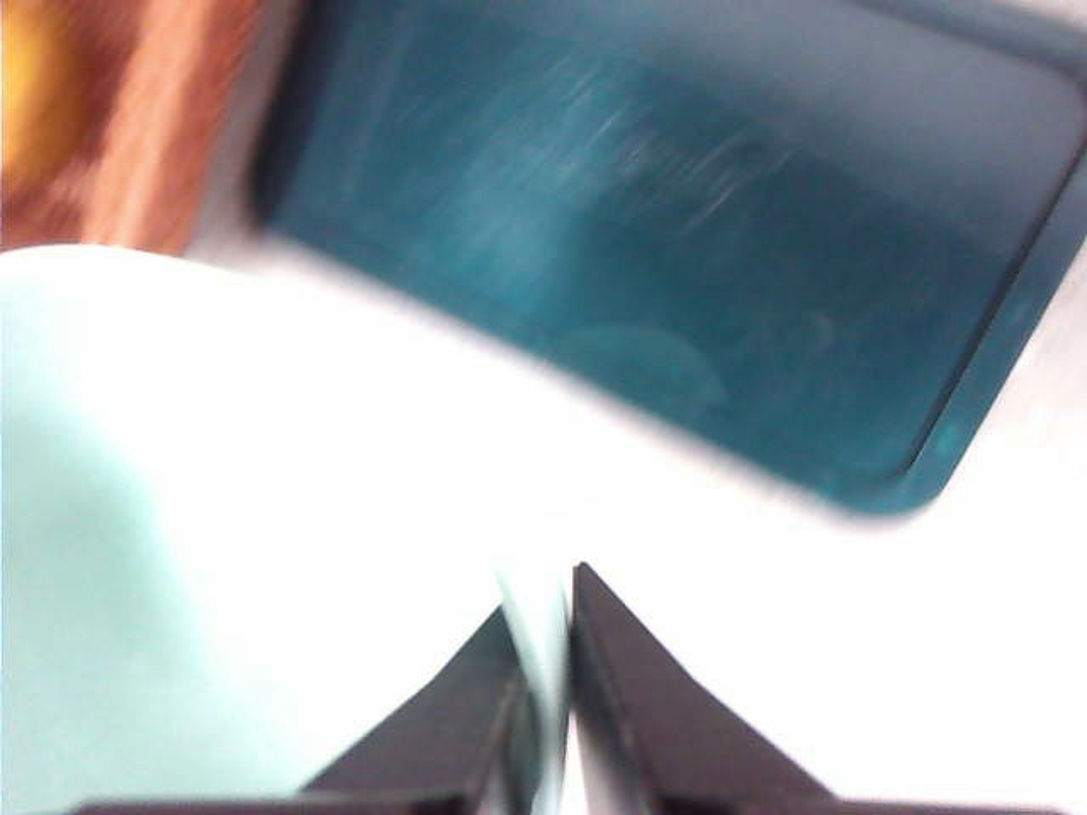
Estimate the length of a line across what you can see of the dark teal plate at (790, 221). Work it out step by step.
Real span ≈ 26.7 cm
Opposite edges: (297, 47), (1048, 297)
Span in the image = sqrt((1048 - 297)^2 + (297 - 47)^2) = 792 px
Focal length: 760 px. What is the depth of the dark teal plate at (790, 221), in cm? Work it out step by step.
Distance from the camera = focal length * real span / span in the image = 760 * 26.7 / 792 = 25.6 cm
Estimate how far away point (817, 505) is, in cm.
25.9
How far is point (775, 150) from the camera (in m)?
0.247
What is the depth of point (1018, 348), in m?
0.235
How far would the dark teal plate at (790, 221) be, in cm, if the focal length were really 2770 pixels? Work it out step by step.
Distance from the camera = focal length * real span / span in the image = 2770 * 26.7 / 792 = 93.4 cm
